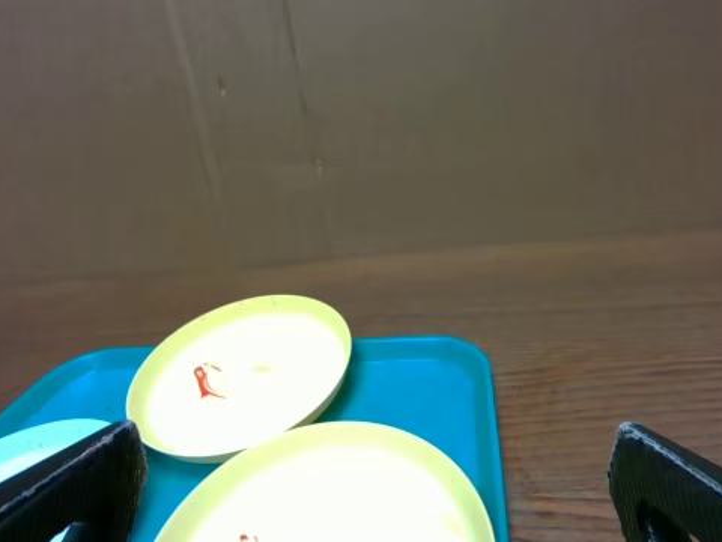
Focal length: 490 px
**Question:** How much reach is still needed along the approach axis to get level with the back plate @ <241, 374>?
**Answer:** Estimated 27.5 cm.

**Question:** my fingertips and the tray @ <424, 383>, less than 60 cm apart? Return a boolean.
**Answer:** True

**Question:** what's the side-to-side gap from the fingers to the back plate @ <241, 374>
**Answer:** Probably 11.8 cm to the left.

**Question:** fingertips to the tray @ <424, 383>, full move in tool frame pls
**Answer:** Shift 3.9 cm to the right, 17.5 cm down and 24.8 cm forward.

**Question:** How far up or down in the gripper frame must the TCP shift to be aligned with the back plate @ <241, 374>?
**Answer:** Go 18.8 cm down.

